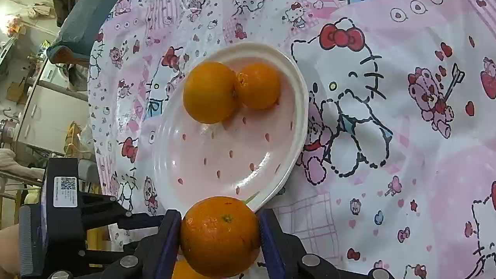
The smaller orange seen at (258,86) narrower than 0.02 metres? Reply YES or NO. NO
Imagine the robot picked up the mandarin seen at (219,232) and placed it at the smaller orange seen at (258,86). Would it have moved the object closer to the camera or farther from the camera? farther
The mandarin seen at (219,232) is fixed. To meet it, should the plate seen at (243,157) go farther from the camera or closer to the camera? Reply with one of those two words. closer
in the photo, does the plate seen at (243,157) have to go down or up to get to the smaller orange seen at (258,86)? up
With the plate seen at (243,157) as the fixed target, is the mandarin seen at (219,232) moved down or up in the image? up
